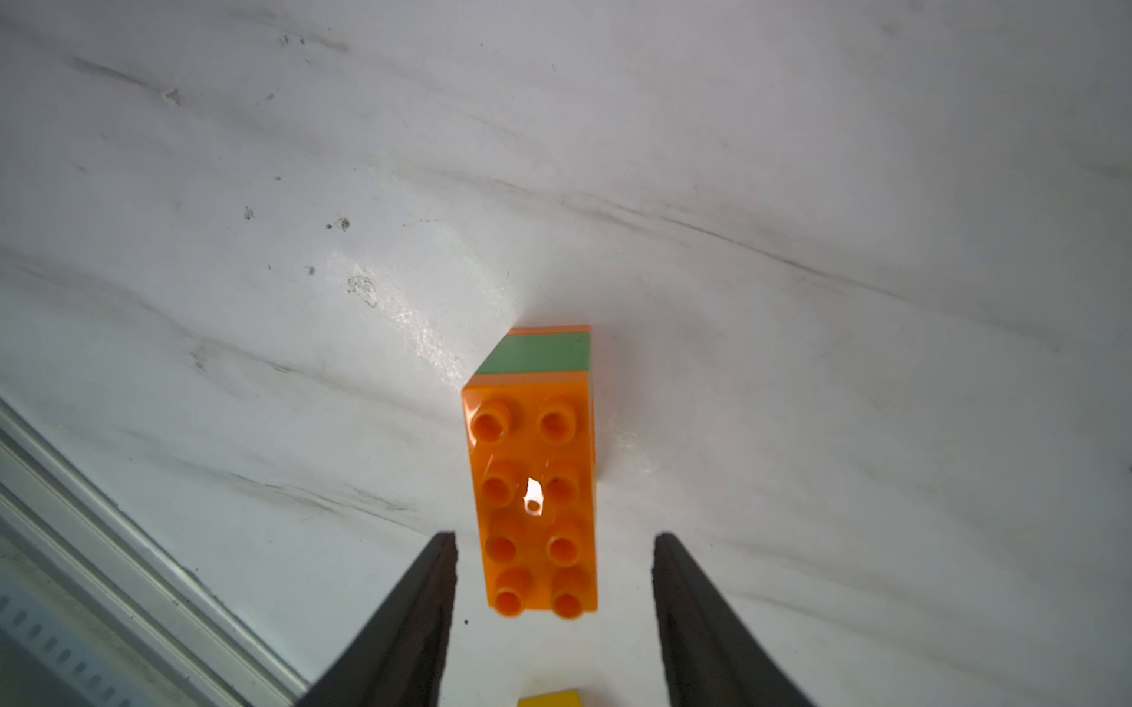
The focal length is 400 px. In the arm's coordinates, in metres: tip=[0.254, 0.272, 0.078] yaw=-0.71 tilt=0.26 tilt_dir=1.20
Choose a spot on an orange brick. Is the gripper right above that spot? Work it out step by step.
Orange brick: pixel (533, 465)
Where the gripper would land: (557, 551)
Offset right in the image: about -0.007 m
Offset up in the image: about 0.020 m
Image right, in the arm's axes = (cos(yaw), sin(yaw)) = (cos(-0.71), sin(-0.71)) = (0.758, -0.652)
Image up, in the arm's axes = (-sin(yaw), cos(yaw)) = (0.652, 0.758)
Move = offset right * image right + offset up * image up = -0.007 * (0.758, -0.652) + 0.020 * (0.652, 0.758) = (0.008, 0.020) m
Goal = tip + move = (0.254, 0.272) + (0.008, 0.020) = (0.262, 0.292) m
Length of the move = sqrt(0.008^2 + 0.020^2) = 0.022 m
Lined up (within 0.02 m)? 0.022 >= 0.02, so no
